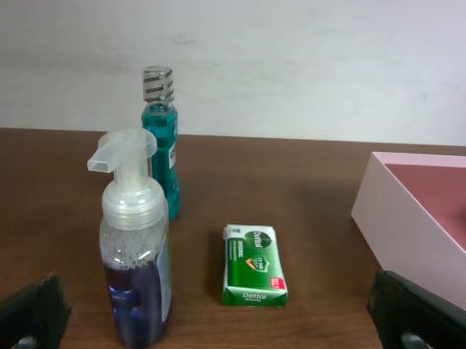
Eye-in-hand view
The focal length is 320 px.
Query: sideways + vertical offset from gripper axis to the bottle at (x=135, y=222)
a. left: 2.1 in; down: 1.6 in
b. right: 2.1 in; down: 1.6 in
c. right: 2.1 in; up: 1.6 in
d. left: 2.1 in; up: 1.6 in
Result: a. left: 2.1 in; down: 1.6 in
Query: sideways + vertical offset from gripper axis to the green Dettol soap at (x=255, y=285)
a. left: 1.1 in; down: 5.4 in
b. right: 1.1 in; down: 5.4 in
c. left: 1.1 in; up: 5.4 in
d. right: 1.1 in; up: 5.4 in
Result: b. right: 1.1 in; down: 5.4 in
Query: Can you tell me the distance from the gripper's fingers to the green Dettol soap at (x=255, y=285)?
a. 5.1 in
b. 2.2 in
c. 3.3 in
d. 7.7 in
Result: d. 7.7 in
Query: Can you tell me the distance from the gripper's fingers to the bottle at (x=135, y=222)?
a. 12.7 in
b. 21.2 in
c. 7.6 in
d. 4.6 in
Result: d. 4.6 in
